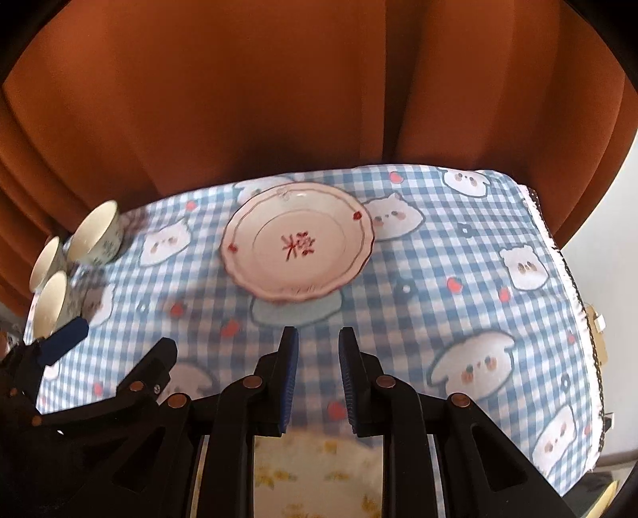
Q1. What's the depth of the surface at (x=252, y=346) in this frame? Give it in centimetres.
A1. 24.3

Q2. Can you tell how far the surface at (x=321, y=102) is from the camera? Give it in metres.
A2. 0.269

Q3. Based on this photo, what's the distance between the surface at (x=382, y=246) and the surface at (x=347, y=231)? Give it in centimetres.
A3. 4.9

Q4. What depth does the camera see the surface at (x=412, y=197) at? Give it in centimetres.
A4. 34.2

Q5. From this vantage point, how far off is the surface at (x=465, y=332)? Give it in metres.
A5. 0.232

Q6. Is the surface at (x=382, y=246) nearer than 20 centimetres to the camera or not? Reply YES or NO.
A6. NO

